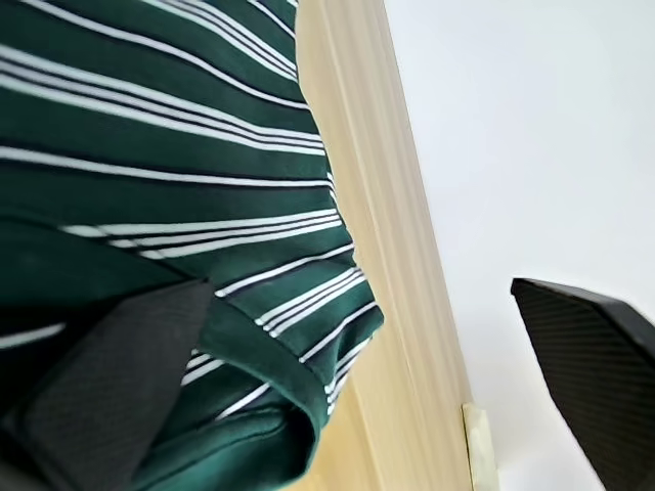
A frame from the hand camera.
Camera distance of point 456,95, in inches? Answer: 22.3 in from the camera.
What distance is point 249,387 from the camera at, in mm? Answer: It's roughly 136 mm from the lens.
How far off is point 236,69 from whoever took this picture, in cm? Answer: It's about 15.7 cm away.
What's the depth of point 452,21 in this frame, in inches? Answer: That's 21.0 in.
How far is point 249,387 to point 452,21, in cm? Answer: About 66.0 cm apart.
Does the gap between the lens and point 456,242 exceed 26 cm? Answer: Yes
